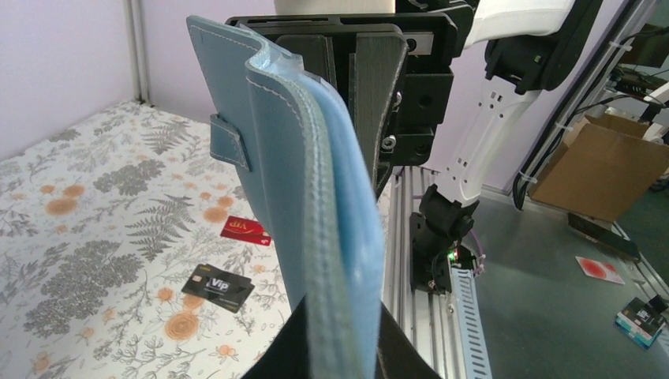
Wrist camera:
1. How long do you think the black card at pixel (x=214, y=284) is?
89 mm
2. need width of the black card at pixel (x=214, y=284)
49 mm
3. In the actual world, the red card at pixel (x=242, y=229) is how far from the black card at pixel (x=214, y=284)?
122 mm
4. Determine whether the red card at pixel (x=242, y=229) or the black card at pixel (x=214, y=284) is closer to the camera.
the black card
